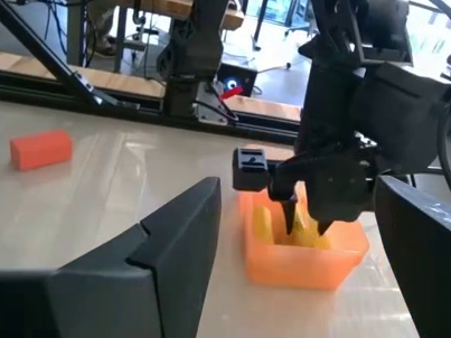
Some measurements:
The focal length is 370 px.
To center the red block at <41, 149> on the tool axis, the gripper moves 11.3 in left and 4.5 in down.
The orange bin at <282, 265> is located 10.9 in from the end effector's fingertips.
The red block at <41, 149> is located 17.1 in from the end effector's fingertips.
